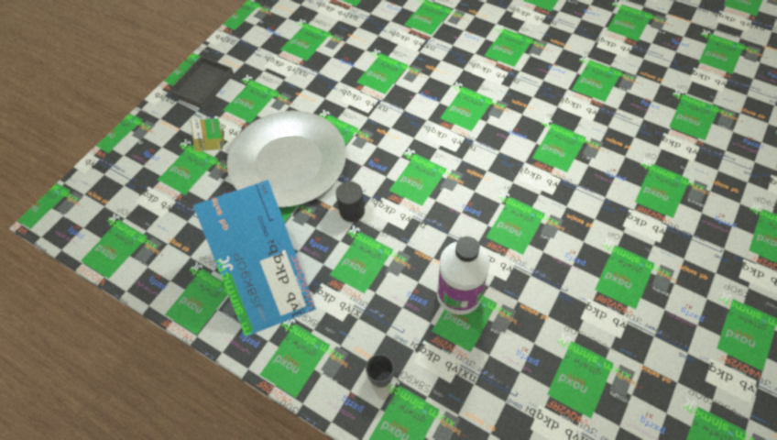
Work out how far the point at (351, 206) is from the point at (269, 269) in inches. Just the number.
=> 6.0
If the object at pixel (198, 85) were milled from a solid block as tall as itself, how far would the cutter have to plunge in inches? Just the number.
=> 0.6
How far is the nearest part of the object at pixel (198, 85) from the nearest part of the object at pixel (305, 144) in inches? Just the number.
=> 4.2
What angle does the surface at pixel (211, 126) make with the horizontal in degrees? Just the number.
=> 45
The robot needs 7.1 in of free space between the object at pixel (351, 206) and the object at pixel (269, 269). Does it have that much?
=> No.
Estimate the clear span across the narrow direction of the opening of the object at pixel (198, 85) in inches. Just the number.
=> 2.6
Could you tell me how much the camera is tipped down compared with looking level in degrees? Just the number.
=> 60
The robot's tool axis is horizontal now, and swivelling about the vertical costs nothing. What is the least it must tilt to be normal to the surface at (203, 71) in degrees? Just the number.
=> 89
